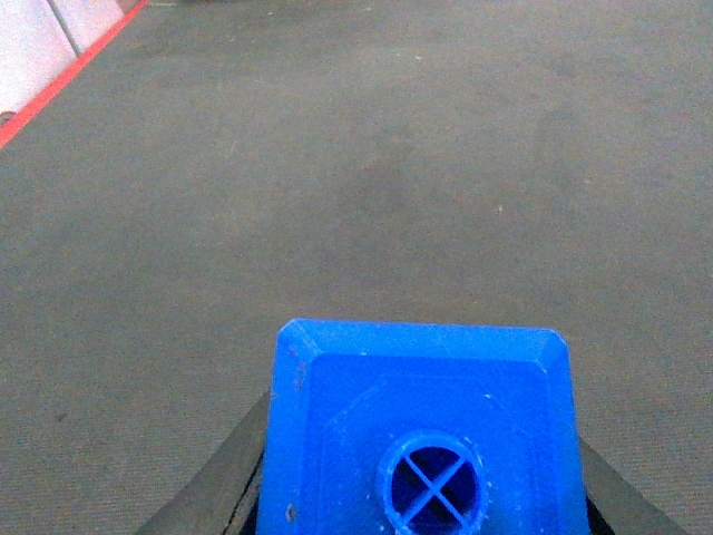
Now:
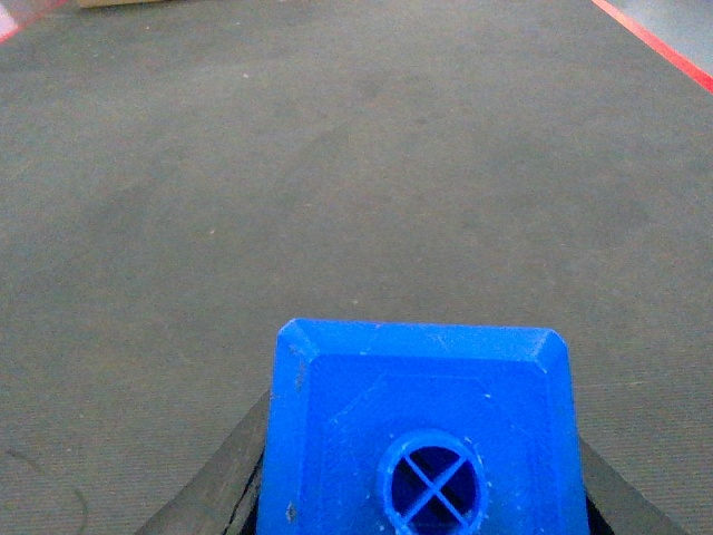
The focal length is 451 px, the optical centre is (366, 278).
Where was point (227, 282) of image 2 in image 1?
[558, 258]
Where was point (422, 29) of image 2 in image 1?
[576, 12]
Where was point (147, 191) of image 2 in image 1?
[394, 169]
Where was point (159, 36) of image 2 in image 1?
[289, 21]
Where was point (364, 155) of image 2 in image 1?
[609, 133]
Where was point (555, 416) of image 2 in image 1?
on the gripper
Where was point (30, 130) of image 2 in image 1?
[215, 113]
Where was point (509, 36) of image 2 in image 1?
[677, 16]
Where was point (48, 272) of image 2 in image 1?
[343, 251]
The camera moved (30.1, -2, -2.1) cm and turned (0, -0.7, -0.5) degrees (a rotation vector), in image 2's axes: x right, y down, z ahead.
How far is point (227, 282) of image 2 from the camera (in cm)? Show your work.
Match in image 1: (558, 258)
Lens distortion: small
With the camera's turn undone = (558, 258) rotated by (0, 0.7, 0.5) degrees = (565, 260)
Disparity in x = 565 − 227 = 338 px
Pixels from centre = 565 − 366 = 199 px
Depth = (focal length × move right − pixels from centre × move ahead) ÷ disparity = (451 × 30.1 − 199 × (-2.1)) ÷ 338 = (13575.1 − (-417.9)) ÷ 338 = 13993 ÷ 338 = 41.4 cm
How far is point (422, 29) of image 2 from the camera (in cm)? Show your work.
Match in image 1: (576, 12)
Lens distortion: small
With the camera's turn undone = (576, 12) rotated by (0, 0.7, 0.5) degrees = (585, 12)
Disparity in x = 585 − 422 = 163 px
Pixels from centre = 585 − 366 = 219 px
Depth = (focal length × move right − pixels from centre × move ahead) ÷ disparity = (451 × 30.1 − 219 × (-2.1)) ÷ 163 = (13575.1 − (-459.9)) ÷ 163 = 14035 ÷ 163 = 86.1 cm
